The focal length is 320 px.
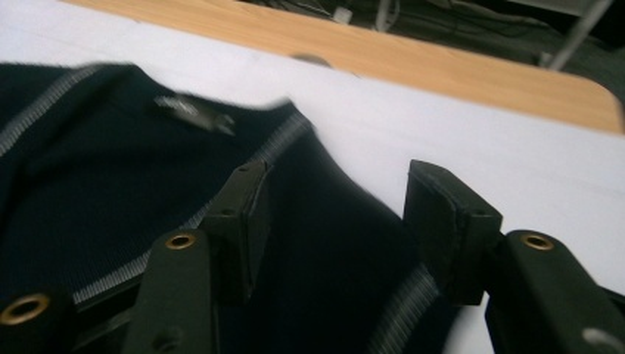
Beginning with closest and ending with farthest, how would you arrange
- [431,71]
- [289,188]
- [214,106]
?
1. [289,188]
2. [214,106]
3. [431,71]

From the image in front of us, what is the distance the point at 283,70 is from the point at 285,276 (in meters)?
0.159

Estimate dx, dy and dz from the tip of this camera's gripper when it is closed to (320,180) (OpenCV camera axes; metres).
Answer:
(-0.004, -0.007, 0.073)

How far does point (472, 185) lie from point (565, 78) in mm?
169

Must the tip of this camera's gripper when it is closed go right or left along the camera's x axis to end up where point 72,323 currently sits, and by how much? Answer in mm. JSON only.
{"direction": "left", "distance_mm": 53}

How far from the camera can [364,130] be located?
8.35 inches

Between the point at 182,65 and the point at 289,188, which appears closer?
the point at 289,188

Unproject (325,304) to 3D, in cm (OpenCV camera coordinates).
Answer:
(0.6, 5.8, 14.6)

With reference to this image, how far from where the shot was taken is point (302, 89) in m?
0.233

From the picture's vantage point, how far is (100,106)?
20.6cm

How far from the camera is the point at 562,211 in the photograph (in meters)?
0.179

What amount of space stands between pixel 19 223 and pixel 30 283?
0.036m

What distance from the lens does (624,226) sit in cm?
17.4

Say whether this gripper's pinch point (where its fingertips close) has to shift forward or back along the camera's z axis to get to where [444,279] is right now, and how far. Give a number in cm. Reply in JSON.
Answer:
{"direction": "back", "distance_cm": 3.2}

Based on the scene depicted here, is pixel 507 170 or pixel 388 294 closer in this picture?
pixel 388 294

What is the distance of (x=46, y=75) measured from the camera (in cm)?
21.4

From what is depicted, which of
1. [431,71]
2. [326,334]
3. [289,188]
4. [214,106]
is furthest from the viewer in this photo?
[431,71]

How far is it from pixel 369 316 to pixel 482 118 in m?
0.159

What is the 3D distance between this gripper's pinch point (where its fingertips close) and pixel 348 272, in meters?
0.057

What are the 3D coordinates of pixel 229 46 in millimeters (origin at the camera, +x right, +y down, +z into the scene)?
(-67, -108, 262)

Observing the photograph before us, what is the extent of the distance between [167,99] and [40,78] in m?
0.084

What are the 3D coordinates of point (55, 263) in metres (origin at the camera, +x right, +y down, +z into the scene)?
(-0.124, 0.041, 0.153)

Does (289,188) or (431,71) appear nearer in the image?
(289,188)

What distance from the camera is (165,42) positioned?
0.861 feet

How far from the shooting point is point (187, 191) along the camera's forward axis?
0.179 m

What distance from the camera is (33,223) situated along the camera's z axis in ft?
0.538
